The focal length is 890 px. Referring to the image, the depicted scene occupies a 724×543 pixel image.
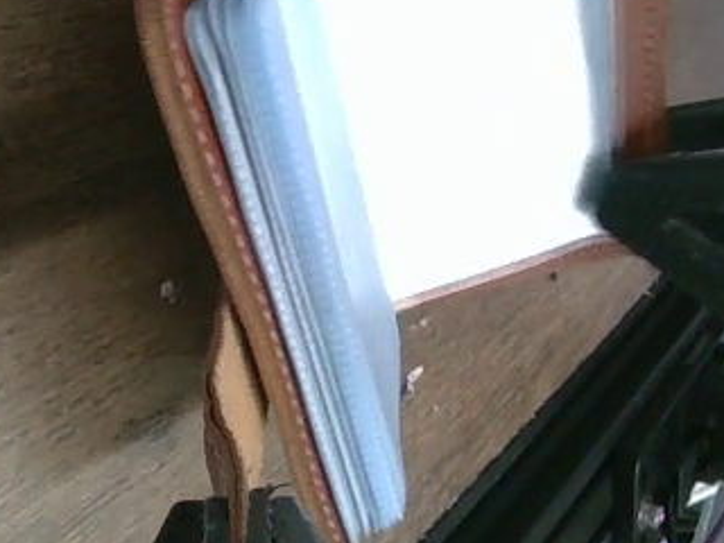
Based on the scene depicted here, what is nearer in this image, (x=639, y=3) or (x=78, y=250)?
(x=78, y=250)

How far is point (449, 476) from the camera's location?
27.4 cm

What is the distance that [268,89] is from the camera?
10.8 cm

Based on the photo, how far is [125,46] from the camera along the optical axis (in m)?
0.144

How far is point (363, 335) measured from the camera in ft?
0.434

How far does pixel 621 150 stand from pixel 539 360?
0.419 feet

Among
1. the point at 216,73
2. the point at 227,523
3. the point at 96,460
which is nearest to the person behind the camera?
the point at 227,523

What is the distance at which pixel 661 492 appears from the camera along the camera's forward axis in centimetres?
42.1

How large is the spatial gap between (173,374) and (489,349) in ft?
0.444

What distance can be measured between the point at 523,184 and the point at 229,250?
0.334 feet

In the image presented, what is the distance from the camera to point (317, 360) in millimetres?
126

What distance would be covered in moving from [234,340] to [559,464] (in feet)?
0.839

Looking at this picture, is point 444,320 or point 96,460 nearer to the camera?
point 96,460

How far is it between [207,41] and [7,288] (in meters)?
0.057

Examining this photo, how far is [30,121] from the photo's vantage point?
0.431 feet

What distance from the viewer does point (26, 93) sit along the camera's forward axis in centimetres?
13.0

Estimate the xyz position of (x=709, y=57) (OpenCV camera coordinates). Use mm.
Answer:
(156, -97, 421)

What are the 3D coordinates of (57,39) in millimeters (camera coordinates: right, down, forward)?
(-48, -36, 133)

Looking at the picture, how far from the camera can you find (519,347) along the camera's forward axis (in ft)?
0.987

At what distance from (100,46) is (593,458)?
287 mm

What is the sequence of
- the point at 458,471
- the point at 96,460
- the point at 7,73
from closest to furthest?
the point at 7,73
the point at 96,460
the point at 458,471

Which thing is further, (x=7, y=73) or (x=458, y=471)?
(x=458, y=471)

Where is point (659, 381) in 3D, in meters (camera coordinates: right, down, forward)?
(0.129, 0.048, 0.414)
